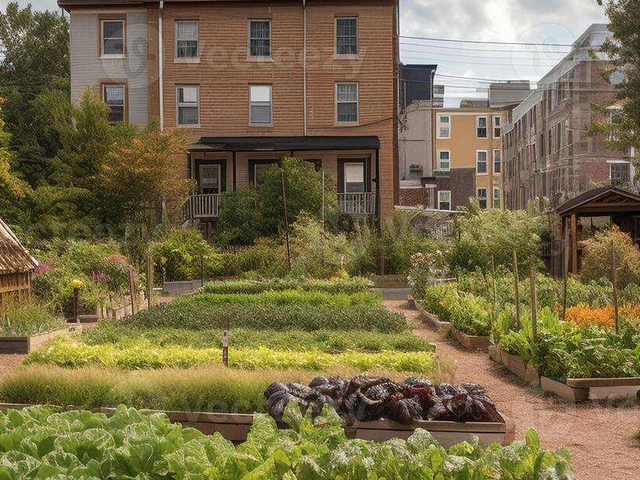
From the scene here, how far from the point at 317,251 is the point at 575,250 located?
26.0 ft

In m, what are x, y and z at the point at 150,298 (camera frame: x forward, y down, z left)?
(17.89, 1.25, 3.62)

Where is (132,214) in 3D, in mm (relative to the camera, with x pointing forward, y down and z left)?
(31049, -928, 6964)

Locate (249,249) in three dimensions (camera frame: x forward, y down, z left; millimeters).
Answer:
(27874, 322, 2338)

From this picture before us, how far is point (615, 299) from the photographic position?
39.4 ft

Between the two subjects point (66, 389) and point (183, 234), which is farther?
point (183, 234)

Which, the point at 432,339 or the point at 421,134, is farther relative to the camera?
the point at 421,134

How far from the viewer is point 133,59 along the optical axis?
3580 centimetres

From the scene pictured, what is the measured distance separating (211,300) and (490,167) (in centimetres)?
6301

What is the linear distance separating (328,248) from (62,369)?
53.1ft

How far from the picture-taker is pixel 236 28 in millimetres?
35656

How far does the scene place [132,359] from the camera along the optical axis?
10.4 m

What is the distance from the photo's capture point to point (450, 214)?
36.2 m

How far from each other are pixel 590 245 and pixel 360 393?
52.8ft

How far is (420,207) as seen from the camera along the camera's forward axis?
4128 cm

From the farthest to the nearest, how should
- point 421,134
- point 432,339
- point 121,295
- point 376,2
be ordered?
point 421,134 > point 376,2 > point 121,295 > point 432,339

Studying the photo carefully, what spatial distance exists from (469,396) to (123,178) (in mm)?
24073

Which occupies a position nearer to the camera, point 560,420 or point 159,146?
point 560,420

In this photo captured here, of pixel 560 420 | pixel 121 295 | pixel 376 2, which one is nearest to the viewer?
pixel 560 420

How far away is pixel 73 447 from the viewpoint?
19.0 feet

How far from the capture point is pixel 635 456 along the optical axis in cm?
788

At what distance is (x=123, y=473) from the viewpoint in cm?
567

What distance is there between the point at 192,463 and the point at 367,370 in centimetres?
457
